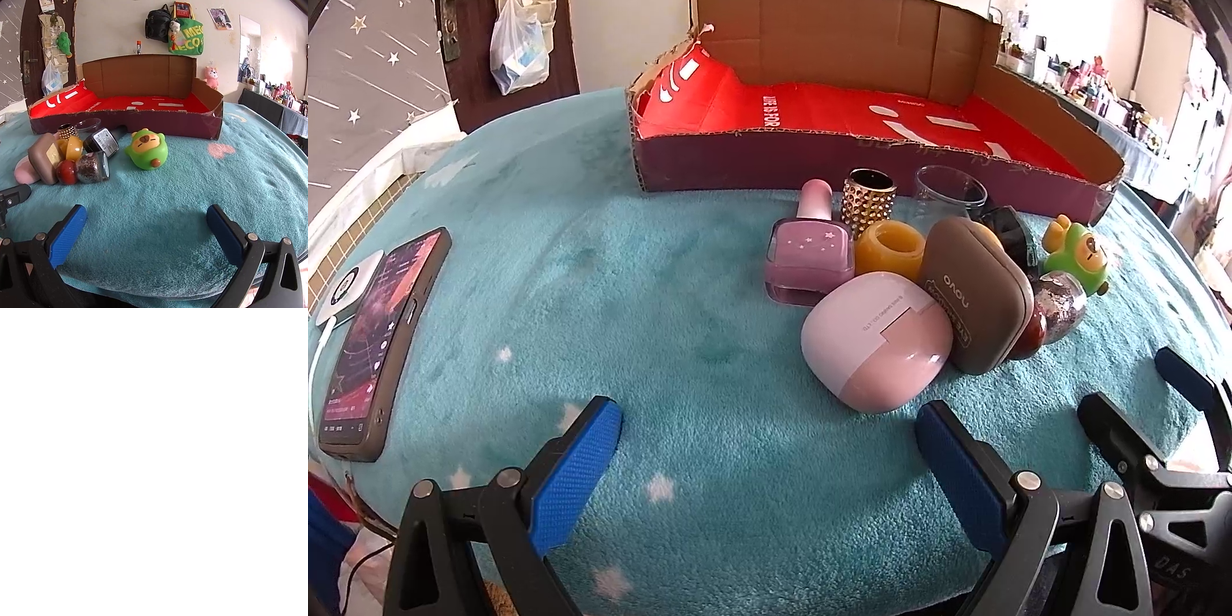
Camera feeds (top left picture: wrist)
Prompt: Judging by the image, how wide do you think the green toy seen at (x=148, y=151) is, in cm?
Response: 4.1 cm

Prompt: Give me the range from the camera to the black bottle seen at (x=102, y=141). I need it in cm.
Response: 15.8 cm

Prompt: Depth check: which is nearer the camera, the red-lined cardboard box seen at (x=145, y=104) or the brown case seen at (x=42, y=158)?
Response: the brown case

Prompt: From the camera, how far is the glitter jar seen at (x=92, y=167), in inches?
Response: 5.0 in

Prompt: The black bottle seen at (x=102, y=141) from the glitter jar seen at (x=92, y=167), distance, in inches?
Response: 1.6 in

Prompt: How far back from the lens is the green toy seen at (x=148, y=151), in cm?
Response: 14.0 cm

